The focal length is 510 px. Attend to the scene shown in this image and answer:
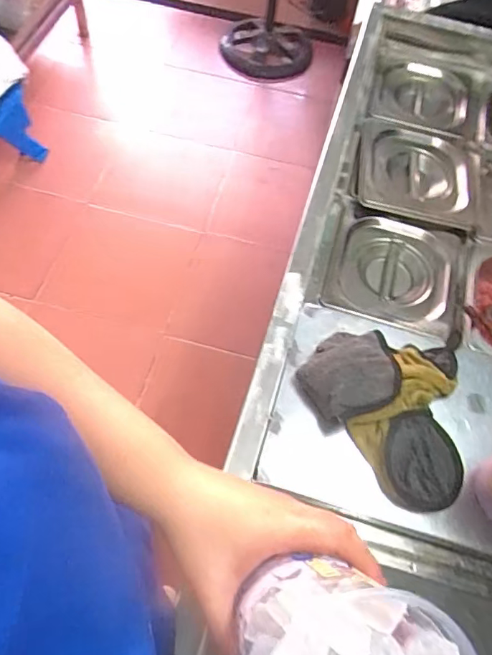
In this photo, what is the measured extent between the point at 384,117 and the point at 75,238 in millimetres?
1304

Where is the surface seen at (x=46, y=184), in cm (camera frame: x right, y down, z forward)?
(-67.3, -48.2, 172.0)

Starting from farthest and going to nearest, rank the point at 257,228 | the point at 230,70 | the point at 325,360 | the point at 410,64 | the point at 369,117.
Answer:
the point at 230,70, the point at 257,228, the point at 410,64, the point at 369,117, the point at 325,360

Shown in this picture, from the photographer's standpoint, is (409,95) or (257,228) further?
(257,228)

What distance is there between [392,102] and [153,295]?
1189 mm

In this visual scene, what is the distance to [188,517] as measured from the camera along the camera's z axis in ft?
1.021

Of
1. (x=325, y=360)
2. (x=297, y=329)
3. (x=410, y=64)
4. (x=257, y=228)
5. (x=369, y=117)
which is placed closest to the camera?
(x=325, y=360)

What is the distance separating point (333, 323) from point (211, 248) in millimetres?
1222

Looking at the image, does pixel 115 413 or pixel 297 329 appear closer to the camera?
pixel 115 413

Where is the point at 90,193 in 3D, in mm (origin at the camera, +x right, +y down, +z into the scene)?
(-527, -456, 1732)

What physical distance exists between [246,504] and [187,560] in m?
0.047

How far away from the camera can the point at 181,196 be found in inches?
72.68

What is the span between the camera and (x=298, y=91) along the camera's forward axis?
214.9 cm

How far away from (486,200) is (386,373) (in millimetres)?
419

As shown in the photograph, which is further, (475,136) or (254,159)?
(254,159)

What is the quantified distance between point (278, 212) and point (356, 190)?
43.39 inches

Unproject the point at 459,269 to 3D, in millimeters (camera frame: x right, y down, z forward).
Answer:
(278, -75, 665)

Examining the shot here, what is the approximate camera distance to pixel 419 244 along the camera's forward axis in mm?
662

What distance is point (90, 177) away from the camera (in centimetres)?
173.3

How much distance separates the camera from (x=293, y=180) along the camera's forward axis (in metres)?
1.802

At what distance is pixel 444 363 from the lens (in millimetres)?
514

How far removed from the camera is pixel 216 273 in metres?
1.737

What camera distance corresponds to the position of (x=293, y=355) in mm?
513
